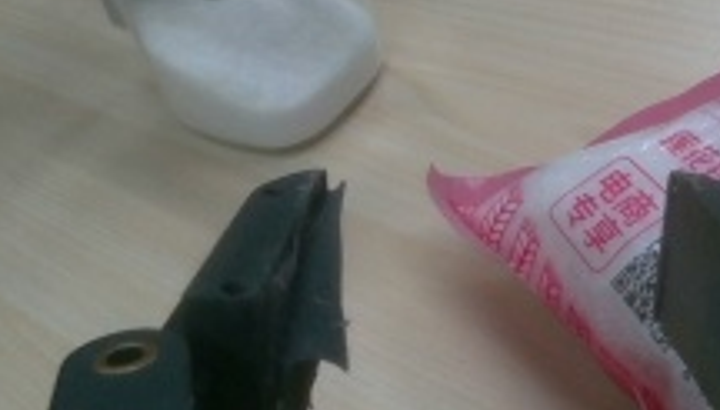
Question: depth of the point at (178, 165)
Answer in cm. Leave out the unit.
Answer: 27.7

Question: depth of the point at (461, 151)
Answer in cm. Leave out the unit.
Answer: 24.8

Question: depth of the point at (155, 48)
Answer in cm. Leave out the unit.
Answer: 25.3

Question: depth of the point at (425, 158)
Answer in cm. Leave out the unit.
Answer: 25.0

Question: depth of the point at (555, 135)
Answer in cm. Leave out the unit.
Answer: 24.4

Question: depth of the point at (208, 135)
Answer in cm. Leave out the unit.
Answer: 27.8

